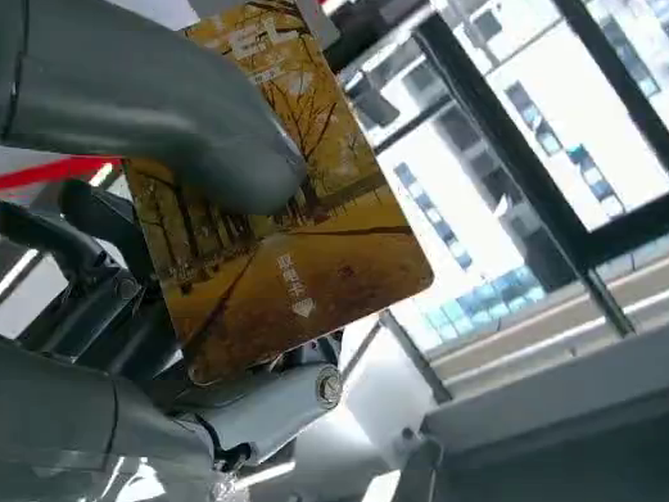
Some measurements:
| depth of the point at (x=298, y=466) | 11.4 ft |
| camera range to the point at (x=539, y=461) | 11.2 ft |
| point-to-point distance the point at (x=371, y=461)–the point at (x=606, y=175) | 6.9 ft |
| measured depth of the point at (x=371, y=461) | 10.7 ft |
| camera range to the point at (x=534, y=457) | 11.4 ft |
